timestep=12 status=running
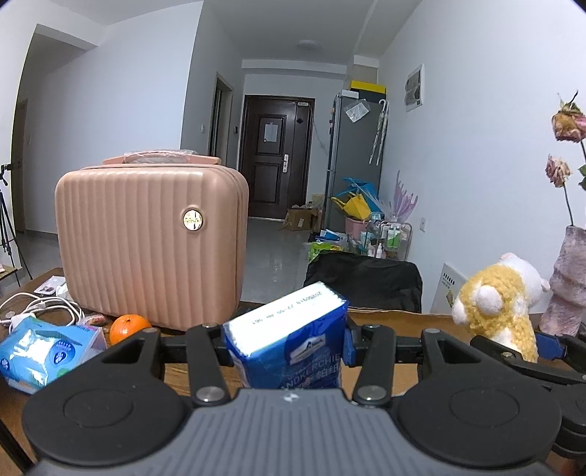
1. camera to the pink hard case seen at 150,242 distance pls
31.9 cm
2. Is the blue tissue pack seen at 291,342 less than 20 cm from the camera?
Yes
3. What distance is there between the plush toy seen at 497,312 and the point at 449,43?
183.1 cm
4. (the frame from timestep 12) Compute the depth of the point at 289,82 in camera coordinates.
405.9 cm
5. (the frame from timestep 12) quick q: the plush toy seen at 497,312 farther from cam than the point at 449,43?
No
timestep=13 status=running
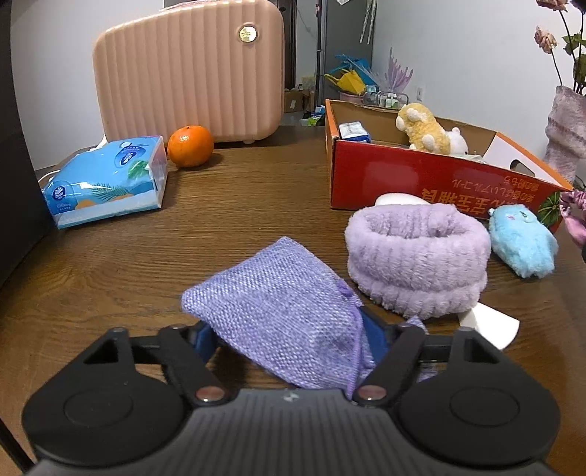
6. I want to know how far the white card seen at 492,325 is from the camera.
12.9 cm
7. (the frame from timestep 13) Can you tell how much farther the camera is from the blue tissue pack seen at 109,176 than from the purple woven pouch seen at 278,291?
9.7 cm
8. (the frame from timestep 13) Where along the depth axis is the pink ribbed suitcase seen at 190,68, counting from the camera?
31.8 cm
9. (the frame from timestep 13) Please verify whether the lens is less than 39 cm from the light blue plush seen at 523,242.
Yes
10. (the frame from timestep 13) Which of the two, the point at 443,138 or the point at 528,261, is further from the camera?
The point at 443,138
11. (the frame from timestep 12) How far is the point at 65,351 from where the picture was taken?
20.1 cm
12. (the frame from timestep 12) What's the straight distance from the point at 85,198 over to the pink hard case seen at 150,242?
12.5 cm
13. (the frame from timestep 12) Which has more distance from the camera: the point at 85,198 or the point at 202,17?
The point at 202,17
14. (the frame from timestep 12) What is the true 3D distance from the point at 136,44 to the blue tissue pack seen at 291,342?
326.6 cm
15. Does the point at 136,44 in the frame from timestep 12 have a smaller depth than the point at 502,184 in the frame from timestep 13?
No
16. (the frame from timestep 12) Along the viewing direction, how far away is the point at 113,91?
214.6 cm
